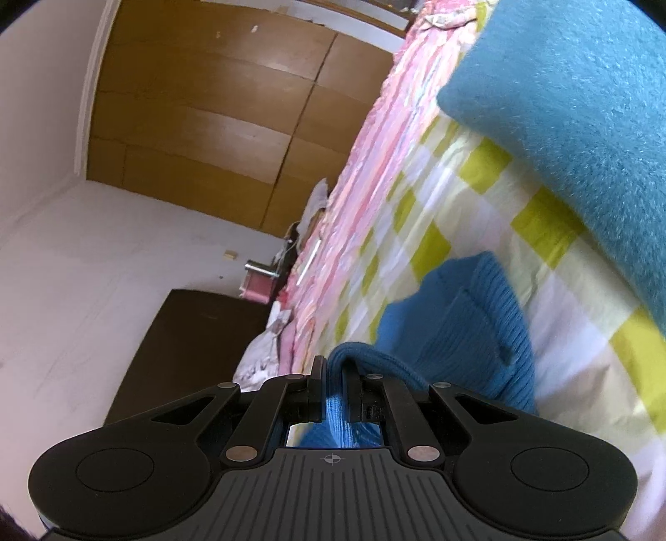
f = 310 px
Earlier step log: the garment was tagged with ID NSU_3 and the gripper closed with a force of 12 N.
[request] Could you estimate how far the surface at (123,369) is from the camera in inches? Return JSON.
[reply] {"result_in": 46.6}
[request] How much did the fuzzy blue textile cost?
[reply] Can't tell from the photo
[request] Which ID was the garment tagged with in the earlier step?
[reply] NSU_3
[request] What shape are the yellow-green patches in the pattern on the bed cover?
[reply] Roughly square checks
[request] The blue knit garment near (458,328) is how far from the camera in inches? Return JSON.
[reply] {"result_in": 7.5}
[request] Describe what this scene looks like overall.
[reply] A black gripper reaches over a bed with a checked cover and a pink striped cloth, and a blue ribbed knit item is at its jaws. A fuzzy blue textile lies at the upper right. To the left are a pale floor, a dark brown panel and a large brown panelled surface against the wall.
